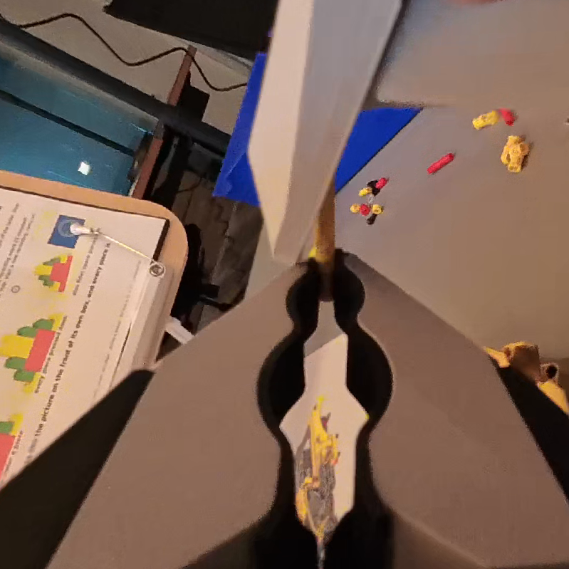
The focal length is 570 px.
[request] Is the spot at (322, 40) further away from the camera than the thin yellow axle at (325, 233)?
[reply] nope
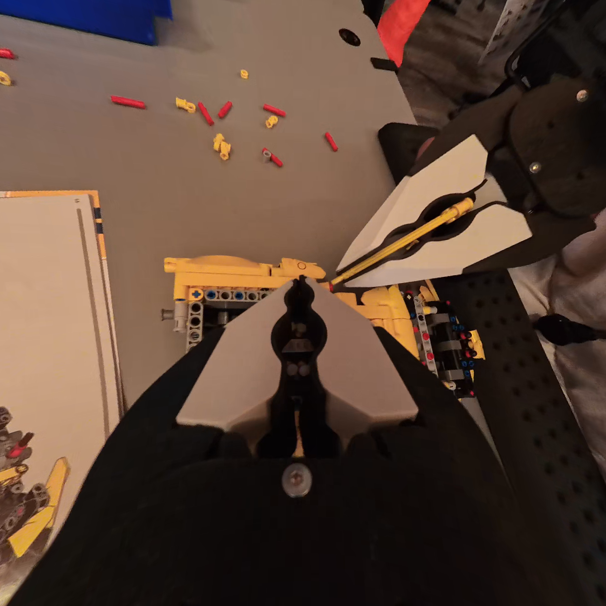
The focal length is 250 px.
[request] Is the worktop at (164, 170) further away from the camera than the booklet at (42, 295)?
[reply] yep
